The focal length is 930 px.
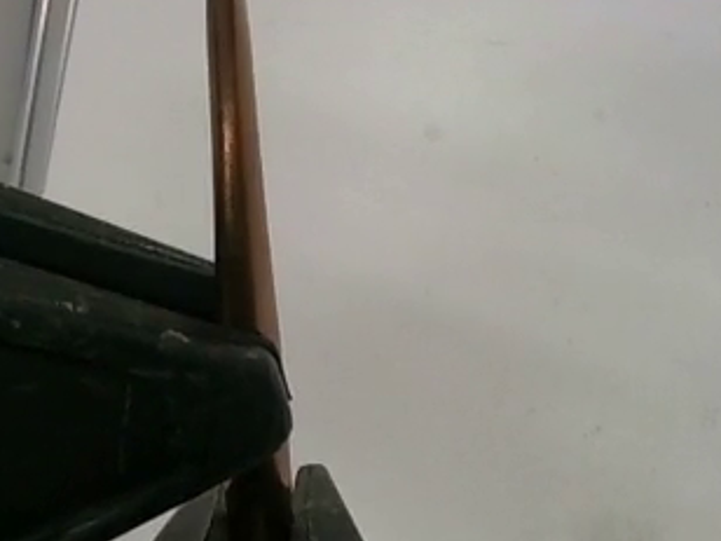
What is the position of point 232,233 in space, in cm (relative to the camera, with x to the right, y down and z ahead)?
(-1.5, -0.4, 10.6)

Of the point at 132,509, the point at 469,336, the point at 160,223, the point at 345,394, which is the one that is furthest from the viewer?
the point at 160,223

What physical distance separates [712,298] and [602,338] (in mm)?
34

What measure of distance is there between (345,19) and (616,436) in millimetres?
183

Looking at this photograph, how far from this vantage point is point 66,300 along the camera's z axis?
8.5cm

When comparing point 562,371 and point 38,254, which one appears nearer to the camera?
point 38,254

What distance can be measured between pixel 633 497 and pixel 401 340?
0.319ft

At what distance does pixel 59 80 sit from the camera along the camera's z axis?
50.2cm

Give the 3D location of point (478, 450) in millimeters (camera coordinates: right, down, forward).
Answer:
(39, 59, 302)

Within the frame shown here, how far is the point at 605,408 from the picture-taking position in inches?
10.83

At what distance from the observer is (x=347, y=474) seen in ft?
1.11

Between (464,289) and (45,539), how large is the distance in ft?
0.77

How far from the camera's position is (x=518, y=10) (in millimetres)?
306

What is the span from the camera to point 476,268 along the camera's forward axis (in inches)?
12.15

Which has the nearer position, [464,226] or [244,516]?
[244,516]

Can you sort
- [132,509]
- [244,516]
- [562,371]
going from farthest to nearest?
1. [562,371]
2. [244,516]
3. [132,509]

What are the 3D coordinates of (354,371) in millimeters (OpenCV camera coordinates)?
(-2, 37, 340)

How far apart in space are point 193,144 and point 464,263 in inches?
6.11

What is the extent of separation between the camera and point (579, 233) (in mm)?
285

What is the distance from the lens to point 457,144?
0.32m

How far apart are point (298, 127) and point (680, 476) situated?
7.64 inches

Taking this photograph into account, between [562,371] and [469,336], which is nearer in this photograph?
[562,371]

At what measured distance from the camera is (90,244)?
0.10m
